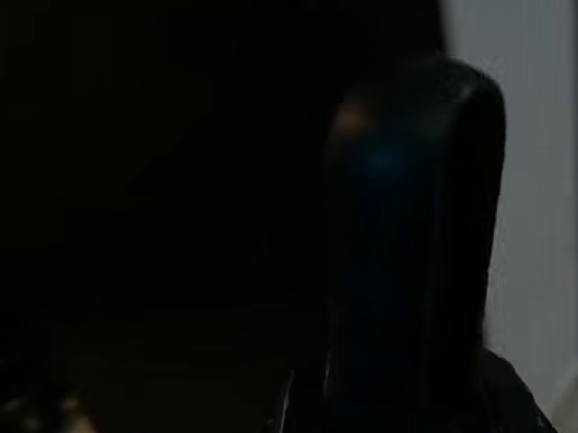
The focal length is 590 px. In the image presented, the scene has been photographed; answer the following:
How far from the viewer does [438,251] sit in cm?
6.2

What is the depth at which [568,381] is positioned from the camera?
0.938 meters

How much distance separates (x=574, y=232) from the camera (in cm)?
88.5

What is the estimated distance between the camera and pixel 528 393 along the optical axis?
7.7 cm

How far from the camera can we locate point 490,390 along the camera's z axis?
0.077 metres
